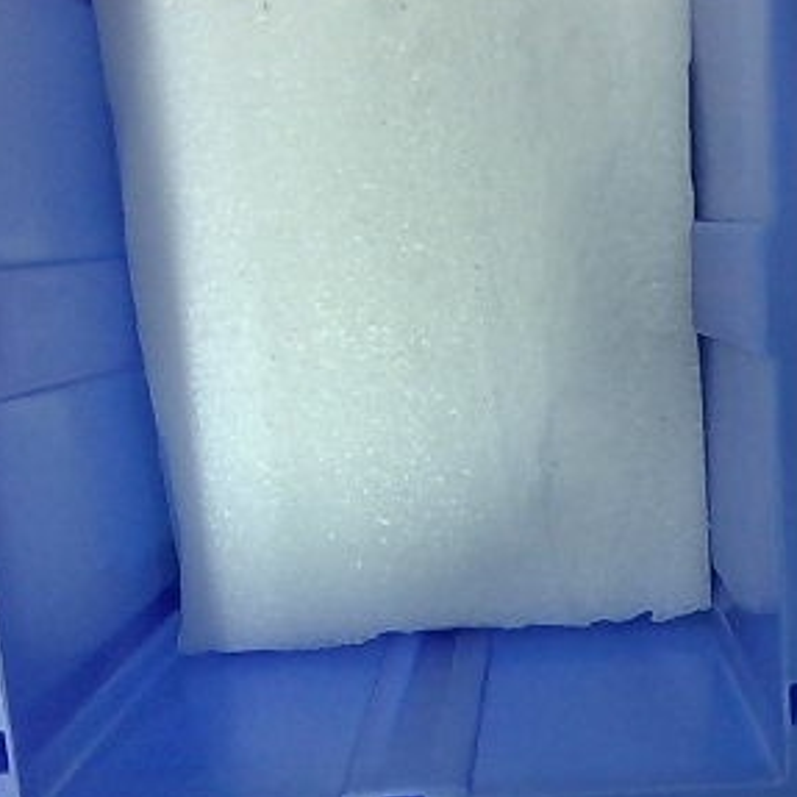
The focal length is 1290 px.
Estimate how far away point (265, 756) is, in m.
0.34
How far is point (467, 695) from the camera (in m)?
0.37
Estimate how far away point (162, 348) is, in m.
0.39
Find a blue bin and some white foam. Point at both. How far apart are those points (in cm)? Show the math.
Blue bin: pixel (120, 745), depth ≈ 35.2 cm
White foam: pixel (392, 34), depth ≈ 37.4 cm
Offset across the image ≈ 21.4 cm
Depth offset = 37.4 - 35.2 = 2.2 cm
Straight-line distance = √(offset across the image² + depth offset²) = √(21.4² + 2.2²) = 21.5 cm
